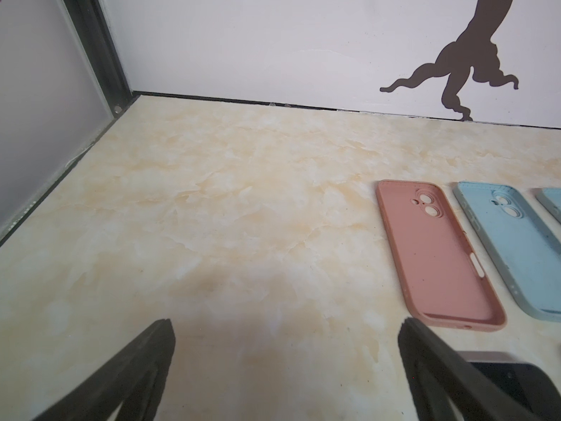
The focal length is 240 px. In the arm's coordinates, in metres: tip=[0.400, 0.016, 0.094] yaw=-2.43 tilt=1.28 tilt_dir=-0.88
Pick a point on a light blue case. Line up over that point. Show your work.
Light blue case: pixel (557, 295)
Spot straight below the gripper: (274, 386)
Offset right in the picture: about 0.247 m
Offset up in the picture: about 0.060 m
Picture right, in the arm's axes = (cos(yaw), sin(yaw)) = (cos(-2.43), sin(-2.43)) = (-0.757, -0.653)
Picture up, in the arm's axes = (-sin(yaw), cos(yaw)) = (0.653, -0.757)
Move = offset right * picture right + offset up * picture up = 0.247 * (-0.757, -0.653) + 0.060 * (0.653, -0.757) = (-0.148, -0.207) m
New position = tip + move = (0.400, 0.016) + (-0.148, -0.207) = (0.252, -0.191) m
Length of the move = sqrt((-0.148)^2 + (-0.207)^2) = 0.254 m
Lined up to begin with (within 0.02 m)? 0.254 >= 0.02, so no
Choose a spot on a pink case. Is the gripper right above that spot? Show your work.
Pink case: pixel (450, 297)
Spot straight below the gripper: (274, 386)
Offset right in the picture: about 0.146 m
Offset up in the picture: about 0.055 m
Picture right, in the arm's axes = (cos(yaw), sin(yaw)) = (cos(-2.43), sin(-2.43)) = (-0.757, -0.653)
Picture up, in the arm's axes = (-sin(yaw), cos(yaw)) = (0.653, -0.757)
Move = offset right * picture right + offset up * picture up = 0.146 * (-0.757, -0.653) + 0.055 * (0.653, -0.757) = (-0.075, -0.137) m
New position = tip + move = (0.400, 0.016) + (-0.075, -0.137) = (0.325, -0.121) m
Length of the move = sqrt((-0.075)^2 + (-0.137)^2) = 0.156 m
Lined up (within 0.02 m)? 0.156 >= 0.02, so no
